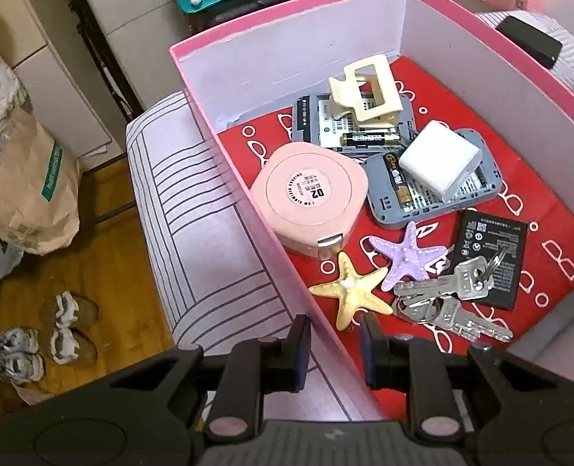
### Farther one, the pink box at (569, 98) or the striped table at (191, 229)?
the striped table

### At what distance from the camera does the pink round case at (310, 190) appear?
approximately 240 mm

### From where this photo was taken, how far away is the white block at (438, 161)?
approximately 225 mm

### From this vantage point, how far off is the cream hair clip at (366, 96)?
approximately 273 mm

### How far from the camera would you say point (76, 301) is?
approximately 966 mm

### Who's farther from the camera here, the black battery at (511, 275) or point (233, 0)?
point (233, 0)

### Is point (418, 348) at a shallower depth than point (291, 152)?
yep

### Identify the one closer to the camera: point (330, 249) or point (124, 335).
point (330, 249)

